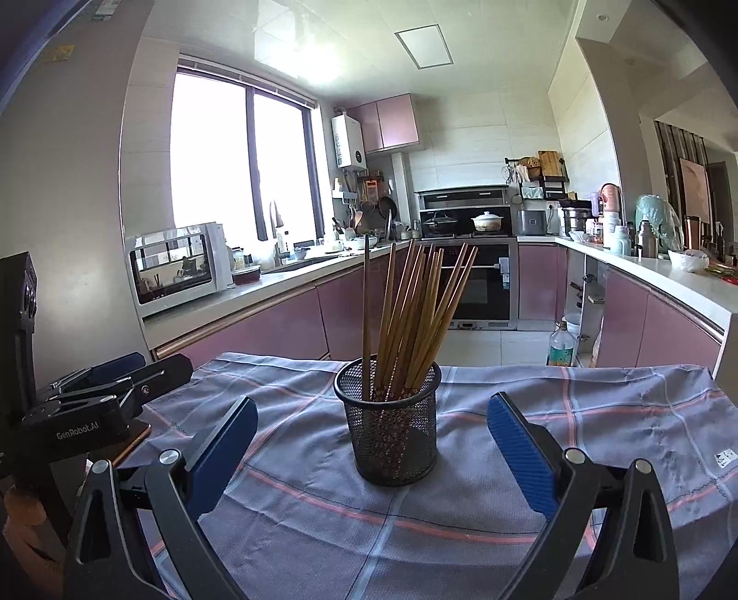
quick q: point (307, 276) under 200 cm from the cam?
yes

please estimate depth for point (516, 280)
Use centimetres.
209.7 cm

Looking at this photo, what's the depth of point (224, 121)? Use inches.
51.7 in

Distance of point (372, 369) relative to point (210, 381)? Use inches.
13.4 in

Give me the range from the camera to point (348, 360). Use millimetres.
1456 mm

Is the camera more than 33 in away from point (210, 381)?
no

